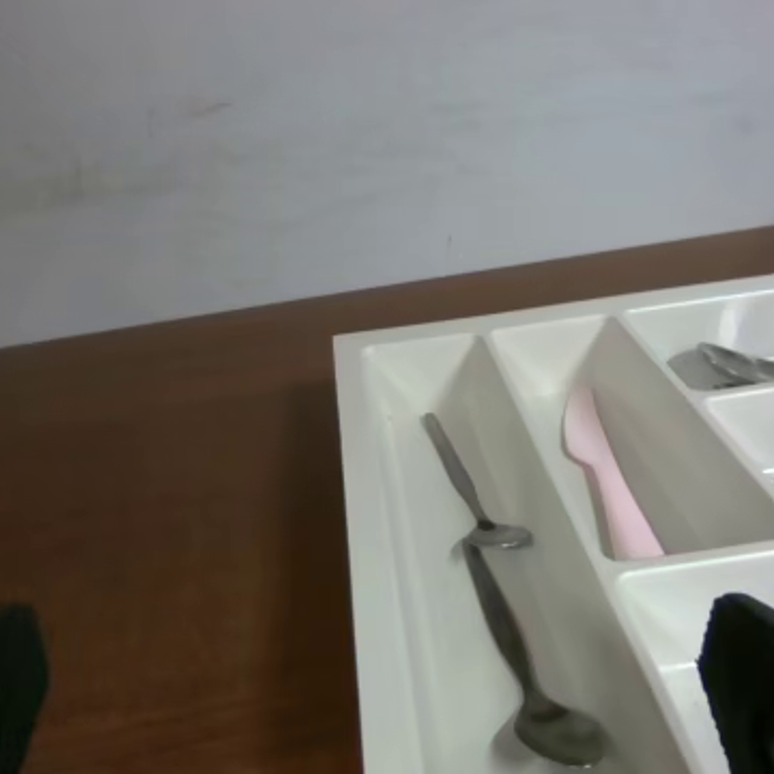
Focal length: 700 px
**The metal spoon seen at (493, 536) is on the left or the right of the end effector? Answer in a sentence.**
From the hand's current position, the metal spoon seen at (493, 536) is to the right.

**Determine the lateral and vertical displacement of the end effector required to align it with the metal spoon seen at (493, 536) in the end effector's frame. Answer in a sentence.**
To center the metal spoon seen at (493, 536) on the tool axis, the gripper moves 5.6 centimetres to the right and 14.0 centimetres down.

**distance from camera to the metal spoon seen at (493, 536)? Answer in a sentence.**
In this image, the depth of the metal spoon seen at (493, 536) is roughly 33.7 centimetres.

